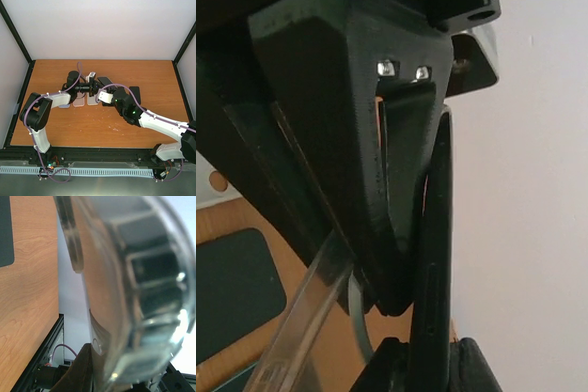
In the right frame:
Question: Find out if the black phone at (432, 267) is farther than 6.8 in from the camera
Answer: No

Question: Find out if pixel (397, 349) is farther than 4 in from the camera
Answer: No

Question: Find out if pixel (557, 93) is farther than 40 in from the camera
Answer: No

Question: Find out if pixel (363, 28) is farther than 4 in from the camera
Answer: No

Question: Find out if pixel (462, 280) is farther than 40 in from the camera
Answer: No

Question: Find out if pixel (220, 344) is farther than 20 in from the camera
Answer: No

